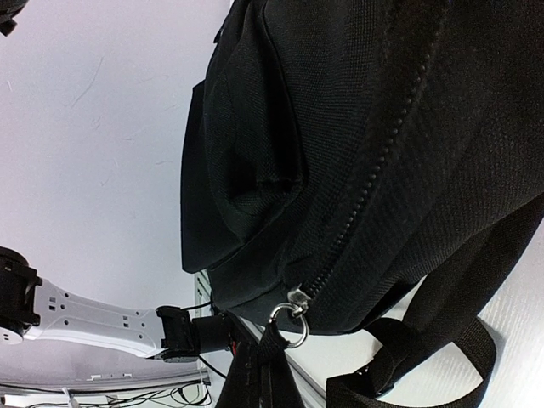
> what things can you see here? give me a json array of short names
["black fabric bag", "zipper", "metal ring", "black strap", "black gripper", "white and black robot arm", "cables", "white surface"]
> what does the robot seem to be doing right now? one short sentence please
it seems to be working the zipper on a black bag by its metal ring.
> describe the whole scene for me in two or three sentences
a black fabric bag fills much of the view, with a zipper running along it and a metal ring at the zipper's end, right by a black gripper. a white and black robot arm reaches in from the left, and some loose cables are down in the bottom left corner. the surfaces around the bag are mostly white.
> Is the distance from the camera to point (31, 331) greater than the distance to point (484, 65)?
Yes
